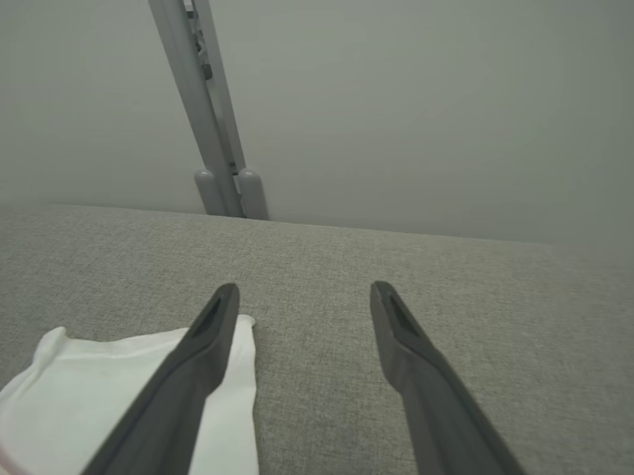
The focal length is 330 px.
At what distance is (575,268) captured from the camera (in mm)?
212

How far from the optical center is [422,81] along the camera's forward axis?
0.391m

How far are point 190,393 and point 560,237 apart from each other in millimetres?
561

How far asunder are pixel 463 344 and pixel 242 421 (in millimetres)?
119

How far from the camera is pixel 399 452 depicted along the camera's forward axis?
131 millimetres

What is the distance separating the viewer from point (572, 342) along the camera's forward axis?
0.554 ft

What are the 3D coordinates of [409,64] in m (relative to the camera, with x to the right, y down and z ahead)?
(0.102, -0.193, 0.384)

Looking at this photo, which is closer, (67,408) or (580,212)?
(67,408)

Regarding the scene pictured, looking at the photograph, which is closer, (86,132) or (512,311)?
(512,311)

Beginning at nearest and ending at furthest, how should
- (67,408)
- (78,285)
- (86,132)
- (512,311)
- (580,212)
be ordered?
1. (67,408)
2. (512,311)
3. (78,285)
4. (580,212)
5. (86,132)

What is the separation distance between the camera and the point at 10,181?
68.7cm

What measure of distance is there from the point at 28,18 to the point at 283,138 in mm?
380

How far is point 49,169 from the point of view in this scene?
2.125 ft

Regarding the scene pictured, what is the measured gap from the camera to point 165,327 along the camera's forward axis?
18.3cm

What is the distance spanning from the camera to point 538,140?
401mm

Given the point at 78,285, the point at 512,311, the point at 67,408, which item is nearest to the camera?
the point at 67,408

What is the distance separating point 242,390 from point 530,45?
16.18 inches

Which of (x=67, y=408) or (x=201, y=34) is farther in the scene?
(x=201, y=34)

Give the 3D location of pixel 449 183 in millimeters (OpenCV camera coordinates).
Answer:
(184, -75, 473)

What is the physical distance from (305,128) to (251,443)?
1.369ft

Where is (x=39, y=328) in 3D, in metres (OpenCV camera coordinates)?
(-0.172, 0.056, 0.185)

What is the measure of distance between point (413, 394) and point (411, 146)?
1.376 ft

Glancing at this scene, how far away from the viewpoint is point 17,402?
0.494ft
